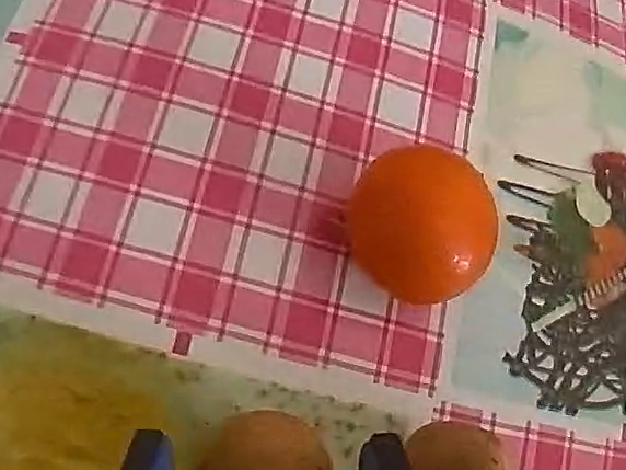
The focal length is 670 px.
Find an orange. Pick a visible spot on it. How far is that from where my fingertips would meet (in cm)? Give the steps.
Where the fingertips would meet: at (258, 447), depth ≈ 13.1 cm
Orange: at (421, 215), depth ≈ 13.5 cm
Ahead = object depth - fingertip depth = 13.5 - 13.1 = 0.4 cm
Right of the fingertips ≈ 3.4 cm
Down from the fingertips ≈ -4.6 cm
Total distance = √(ahead² + right² + down²) = √(0.4² + 3.4² + (-4.6)²) = 5.7 cm
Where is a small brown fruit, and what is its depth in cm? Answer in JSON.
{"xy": [269, 467], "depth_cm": 12.1}
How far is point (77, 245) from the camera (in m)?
0.146
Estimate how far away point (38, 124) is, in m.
0.153
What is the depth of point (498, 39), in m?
0.185
